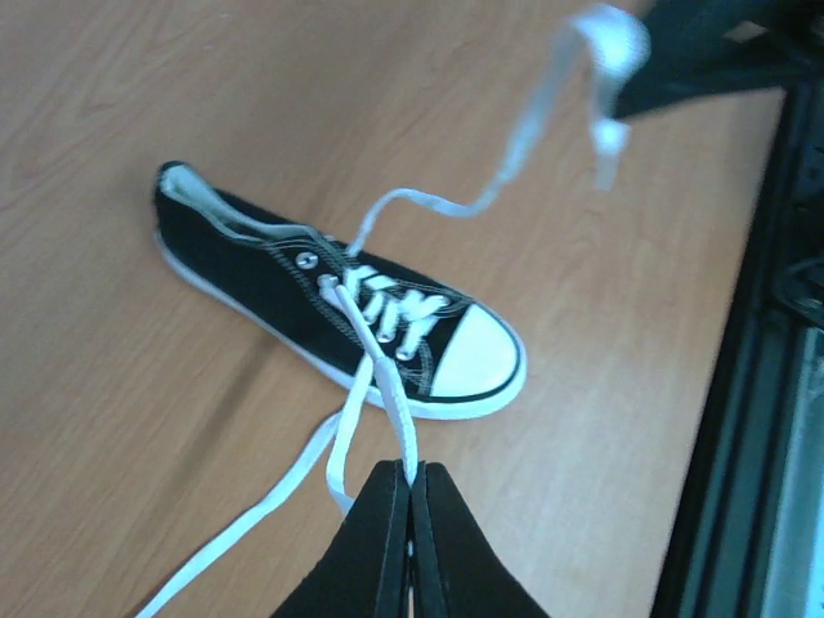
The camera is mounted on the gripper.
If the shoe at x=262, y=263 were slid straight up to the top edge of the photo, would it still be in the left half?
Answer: yes
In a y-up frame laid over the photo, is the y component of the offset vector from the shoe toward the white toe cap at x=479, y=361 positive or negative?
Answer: negative
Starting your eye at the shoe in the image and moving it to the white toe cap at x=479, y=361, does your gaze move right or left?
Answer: right
